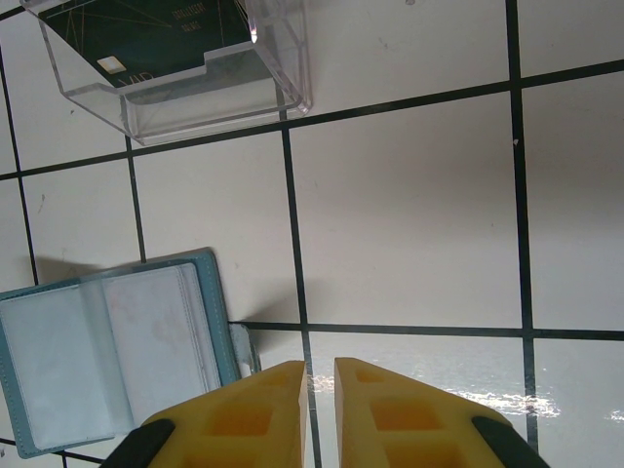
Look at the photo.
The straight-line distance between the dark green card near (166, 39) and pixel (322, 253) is 12 cm.
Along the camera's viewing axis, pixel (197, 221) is 21 cm out.
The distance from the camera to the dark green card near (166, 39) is 16 cm.
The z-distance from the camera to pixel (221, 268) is 21 cm.
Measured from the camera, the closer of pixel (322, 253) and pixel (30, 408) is pixel (322, 253).
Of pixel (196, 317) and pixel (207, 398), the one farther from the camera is pixel (196, 317).
